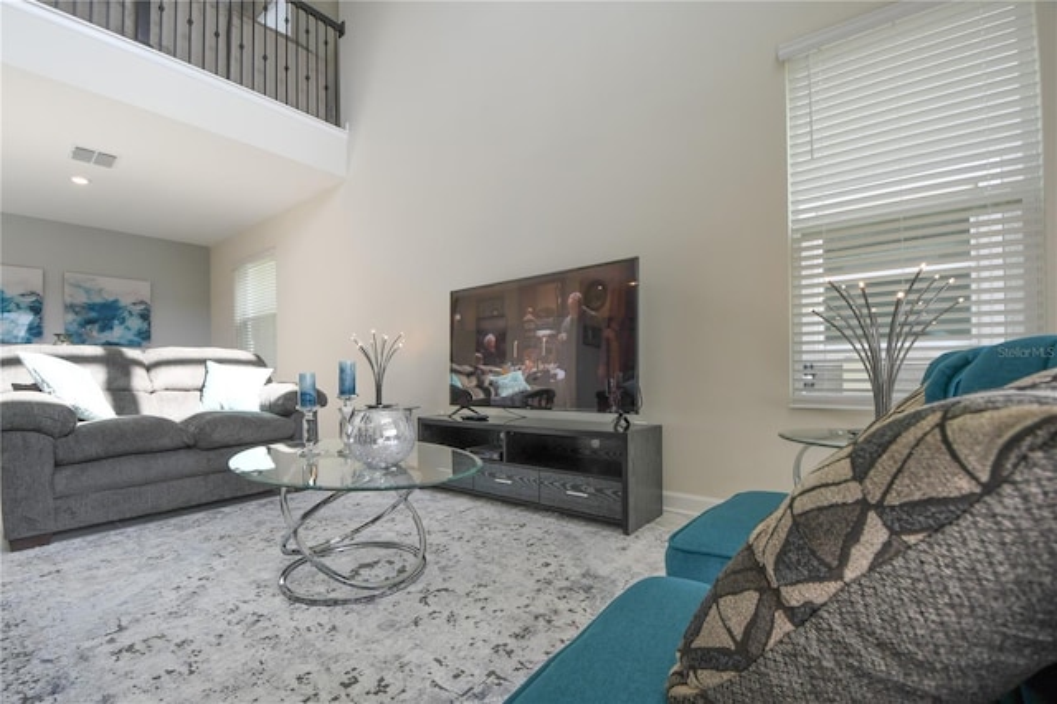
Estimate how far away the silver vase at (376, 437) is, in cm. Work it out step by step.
Endpoints: (345, 437), (416, 437)
Physical size ≈ 26.0 cm
Apparent size = 416 - 345 = 71 px
Focal length ≈ 490 px
Depth = focal length × physical size / apparent size = 490 × 26.0 / 71 = 179.4 cm
